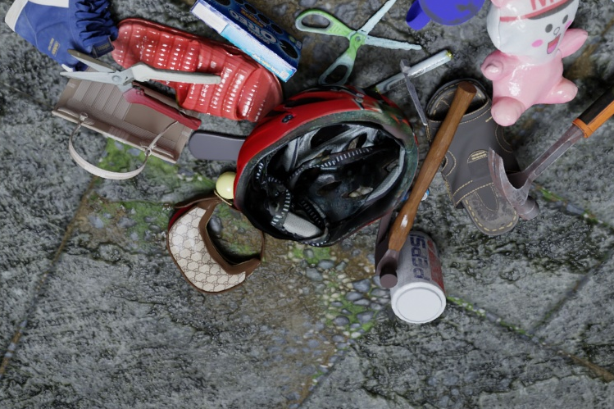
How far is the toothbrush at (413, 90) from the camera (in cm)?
94.1
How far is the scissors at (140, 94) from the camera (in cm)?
96.6
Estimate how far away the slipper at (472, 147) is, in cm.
105.6
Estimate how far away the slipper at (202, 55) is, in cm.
101.1
